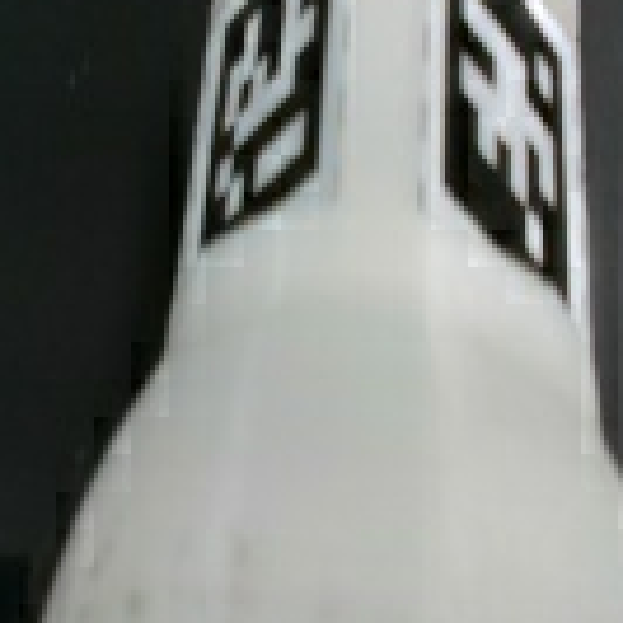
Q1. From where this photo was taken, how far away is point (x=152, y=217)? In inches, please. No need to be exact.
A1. From the viewpoint of this photo, point (x=152, y=217) is 5 in away.

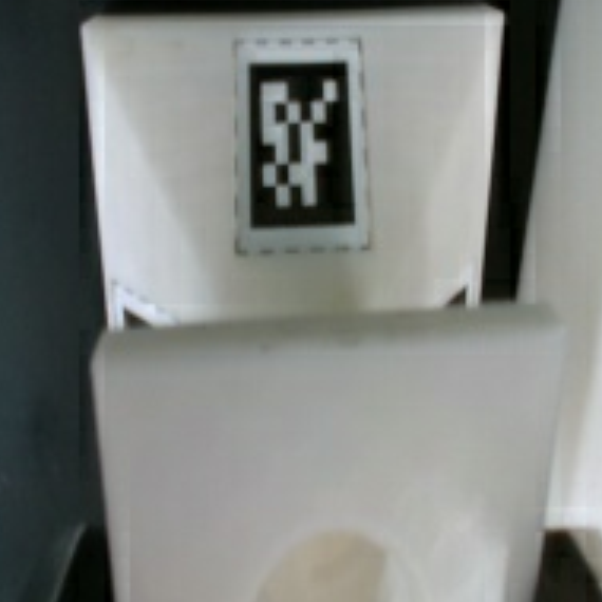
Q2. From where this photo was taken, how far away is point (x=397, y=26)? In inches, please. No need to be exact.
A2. From the viewpoint of this photo, point (x=397, y=26) is 4 in away.

